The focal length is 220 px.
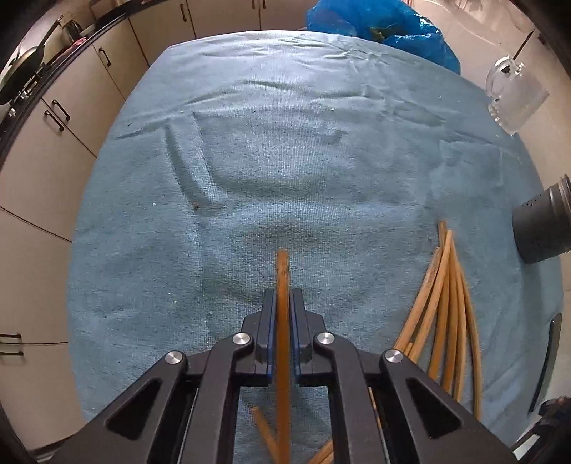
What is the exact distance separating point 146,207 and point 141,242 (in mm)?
28

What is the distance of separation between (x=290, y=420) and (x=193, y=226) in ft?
0.475

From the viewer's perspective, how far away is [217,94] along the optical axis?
6.96 inches

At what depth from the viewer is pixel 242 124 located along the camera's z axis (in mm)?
164

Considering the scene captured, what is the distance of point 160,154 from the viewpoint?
15.5 centimetres

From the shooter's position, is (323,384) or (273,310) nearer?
(323,384)

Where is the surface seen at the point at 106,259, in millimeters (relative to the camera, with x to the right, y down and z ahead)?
(-137, 16, 129)

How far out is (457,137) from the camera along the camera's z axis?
0.177 meters

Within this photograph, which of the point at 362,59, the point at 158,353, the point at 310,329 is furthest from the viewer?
the point at 362,59

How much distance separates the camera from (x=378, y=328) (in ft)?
0.404

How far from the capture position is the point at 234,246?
0.135m

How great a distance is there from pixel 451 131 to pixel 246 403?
1.078 feet

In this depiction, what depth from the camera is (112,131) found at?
6.52 inches

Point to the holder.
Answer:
(542, 228)

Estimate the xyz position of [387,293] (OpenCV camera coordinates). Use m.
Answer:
(0.069, 0.036, 0.129)

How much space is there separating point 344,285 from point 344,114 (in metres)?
0.150

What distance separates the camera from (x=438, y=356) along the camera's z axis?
111mm

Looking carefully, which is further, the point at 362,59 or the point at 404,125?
the point at 362,59
